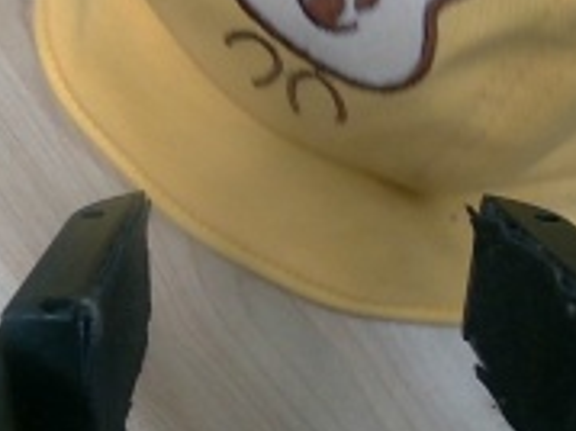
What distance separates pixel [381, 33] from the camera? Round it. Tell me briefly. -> Looks like 12 centimetres.
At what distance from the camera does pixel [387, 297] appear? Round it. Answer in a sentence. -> It's about 19 centimetres away.
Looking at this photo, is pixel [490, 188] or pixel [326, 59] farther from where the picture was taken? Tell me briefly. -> Pixel [490, 188], I'd say.
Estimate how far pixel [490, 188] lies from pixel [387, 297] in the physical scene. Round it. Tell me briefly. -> 4 centimetres or so.
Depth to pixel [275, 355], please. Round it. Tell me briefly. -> About 18 centimetres.
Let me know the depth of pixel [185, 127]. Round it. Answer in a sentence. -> It's roughly 17 centimetres from the lens.
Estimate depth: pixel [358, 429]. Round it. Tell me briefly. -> Roughly 18 centimetres from the viewpoint.
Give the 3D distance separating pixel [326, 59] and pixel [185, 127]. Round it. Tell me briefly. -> Roughly 5 centimetres in a straight line.
